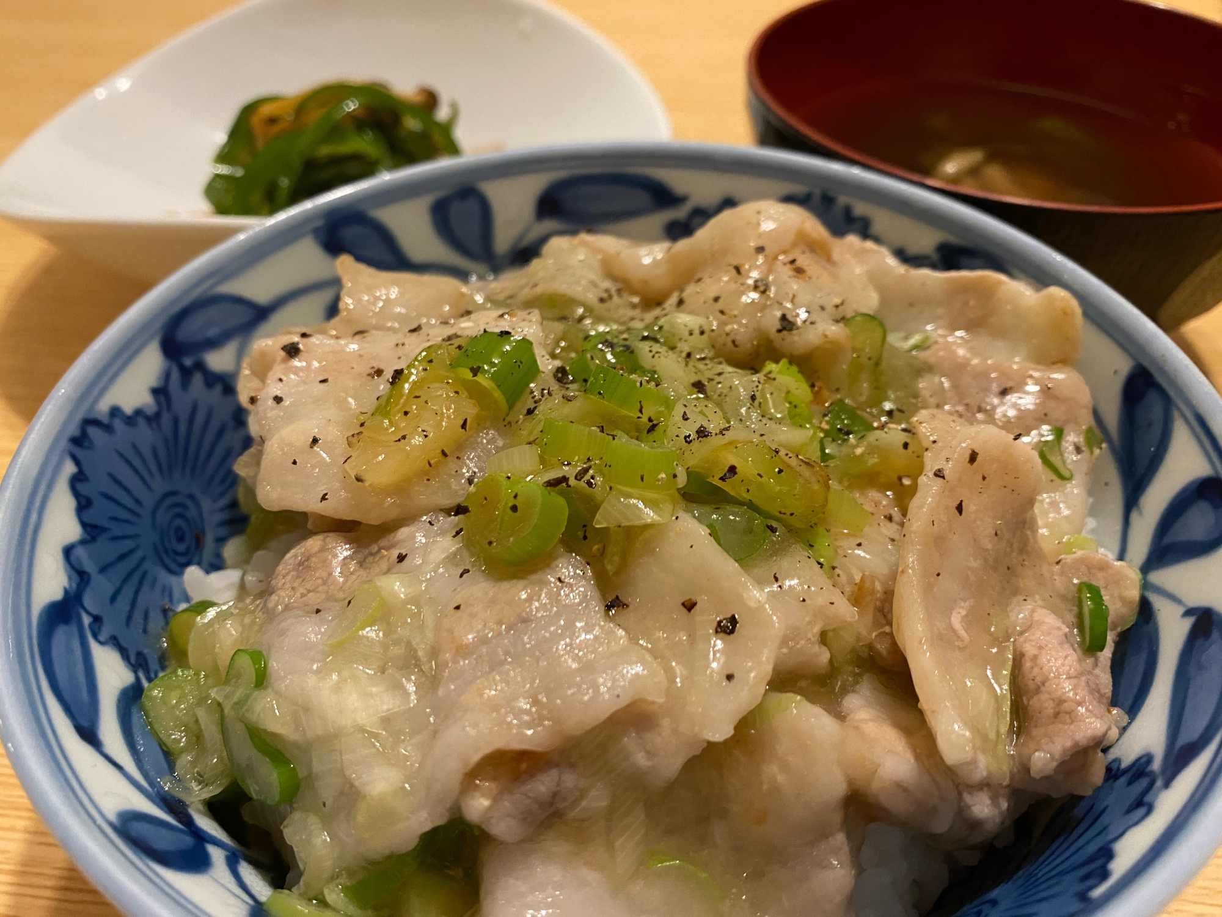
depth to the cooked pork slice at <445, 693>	144 millimeters.
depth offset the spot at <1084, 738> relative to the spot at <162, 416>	-46 millimeters.
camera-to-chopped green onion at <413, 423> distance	162 millimeters.
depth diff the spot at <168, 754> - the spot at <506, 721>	22 millimeters.
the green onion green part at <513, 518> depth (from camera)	149 millimeters.
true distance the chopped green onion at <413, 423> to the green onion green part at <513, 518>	23 millimeters.
